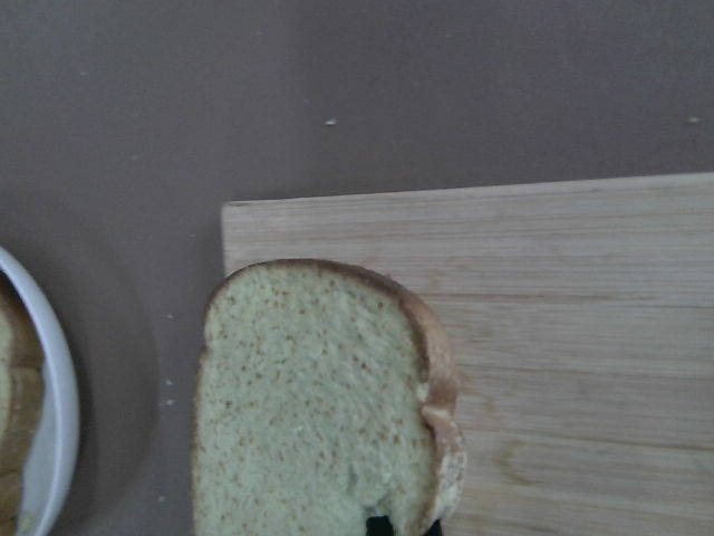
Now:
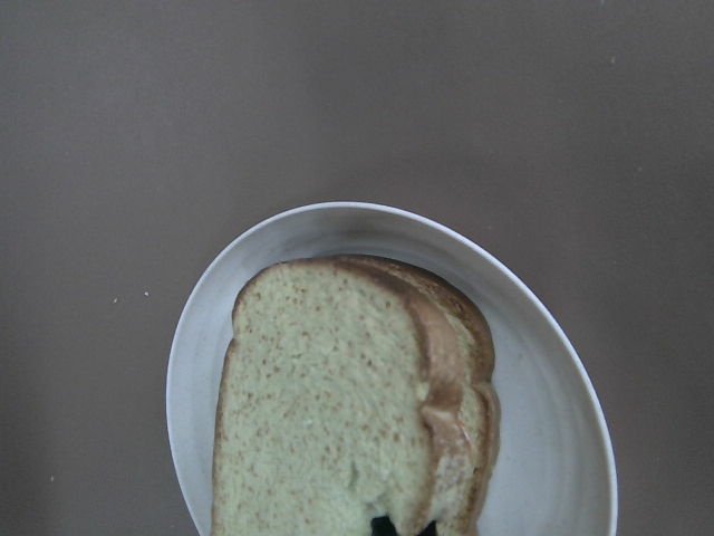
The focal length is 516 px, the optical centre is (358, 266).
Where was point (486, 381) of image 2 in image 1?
[22, 367]
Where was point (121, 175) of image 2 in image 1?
out of view
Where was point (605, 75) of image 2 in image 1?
[127, 165]
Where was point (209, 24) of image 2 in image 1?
out of view
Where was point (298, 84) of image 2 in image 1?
out of view
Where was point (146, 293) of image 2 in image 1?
out of view
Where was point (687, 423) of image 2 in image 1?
[139, 414]
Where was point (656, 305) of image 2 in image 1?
[133, 331]
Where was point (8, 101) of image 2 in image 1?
out of view
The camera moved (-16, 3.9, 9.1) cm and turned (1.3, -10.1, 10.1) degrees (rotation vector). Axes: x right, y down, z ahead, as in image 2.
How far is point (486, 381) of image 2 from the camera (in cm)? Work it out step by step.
Match in image 1: (22, 367)
Lens distortion: small
Corrected for the turn = (22, 367) rotated by (-1.3, 10.1, -10.1) degrees = (159, 415)
Disparity in x = 159 − 486 = -327 px
Pixels from centre = 159 − 358 = -199 px
Depth = (focal length × move right − pixels from centre × move ahead) / disparity = (516 × (-16) − (-199) × 9.1) / (-327) = (-8256 − (-1810.9)) / (-327) = -6445.1 / (-327) = 19.7 cm
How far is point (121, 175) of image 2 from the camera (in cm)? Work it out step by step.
Match in image 1: out of view, so can't triangulate
Depth ≈ 30.2 cm
